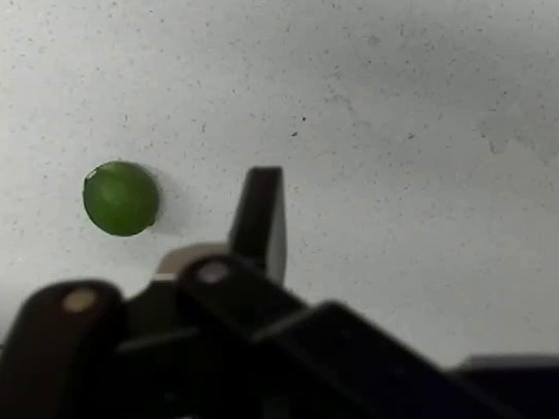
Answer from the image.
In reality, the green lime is 2.5 inches wide.
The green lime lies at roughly 24.7 inches from the camera.
